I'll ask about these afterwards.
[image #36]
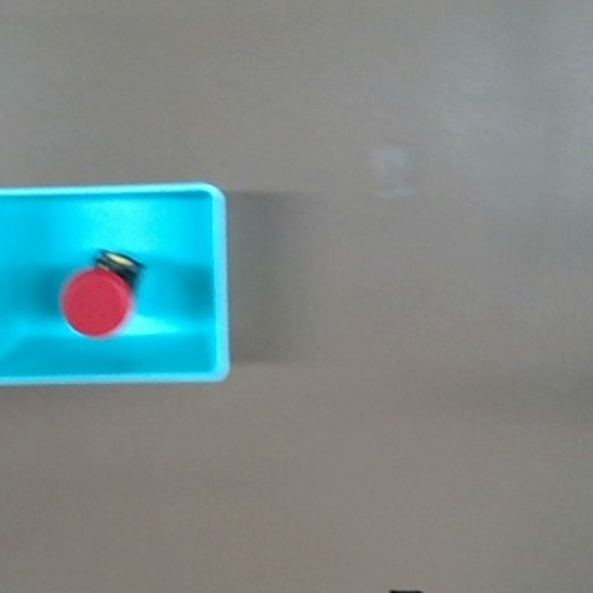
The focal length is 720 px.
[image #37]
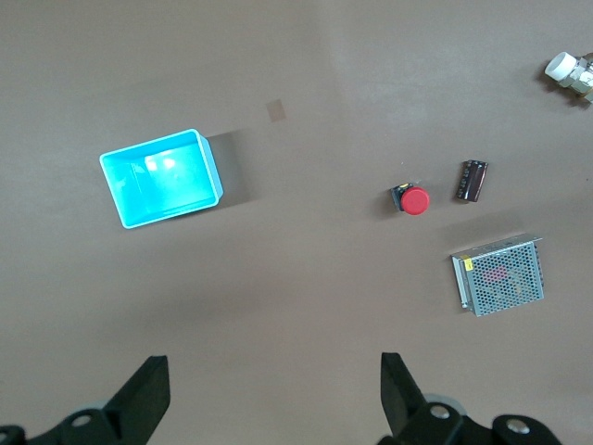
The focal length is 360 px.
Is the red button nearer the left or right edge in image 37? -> Right.
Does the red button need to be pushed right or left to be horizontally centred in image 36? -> Right.
